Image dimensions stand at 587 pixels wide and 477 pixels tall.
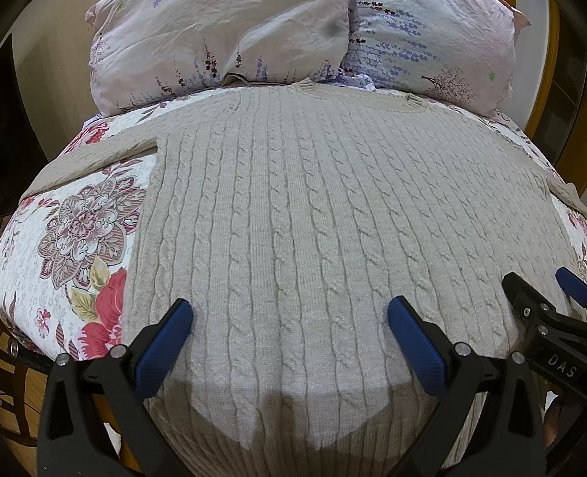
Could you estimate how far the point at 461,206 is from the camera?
0.16 meters

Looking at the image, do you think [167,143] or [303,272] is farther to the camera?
[167,143]

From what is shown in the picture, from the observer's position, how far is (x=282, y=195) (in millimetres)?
159

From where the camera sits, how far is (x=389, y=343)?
0.325 ft

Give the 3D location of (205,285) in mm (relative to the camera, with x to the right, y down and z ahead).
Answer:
(-47, 25, 117)

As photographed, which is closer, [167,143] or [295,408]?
[295,408]

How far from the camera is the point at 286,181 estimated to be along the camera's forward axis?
0.17 metres

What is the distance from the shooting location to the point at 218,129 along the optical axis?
0.722 ft

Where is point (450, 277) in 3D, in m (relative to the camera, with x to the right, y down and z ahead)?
(0.096, 0.023, 0.119)

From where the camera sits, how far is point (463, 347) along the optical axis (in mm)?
61

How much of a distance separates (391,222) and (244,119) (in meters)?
0.20

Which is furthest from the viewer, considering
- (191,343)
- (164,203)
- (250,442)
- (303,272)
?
(164,203)

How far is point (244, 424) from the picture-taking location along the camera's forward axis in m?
0.07

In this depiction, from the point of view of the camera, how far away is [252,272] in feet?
0.40

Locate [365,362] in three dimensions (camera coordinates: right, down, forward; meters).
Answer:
(0.033, 0.057, 0.094)

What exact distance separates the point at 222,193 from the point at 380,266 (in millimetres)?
116

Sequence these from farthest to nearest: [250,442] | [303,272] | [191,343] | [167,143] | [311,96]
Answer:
[311,96], [167,143], [303,272], [191,343], [250,442]

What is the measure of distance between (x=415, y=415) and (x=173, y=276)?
146 mm

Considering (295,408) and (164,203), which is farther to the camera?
(164,203)

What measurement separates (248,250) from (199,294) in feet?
0.12

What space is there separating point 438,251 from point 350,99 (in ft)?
0.92

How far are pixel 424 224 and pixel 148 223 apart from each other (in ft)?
0.63

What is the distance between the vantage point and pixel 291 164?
0.18m
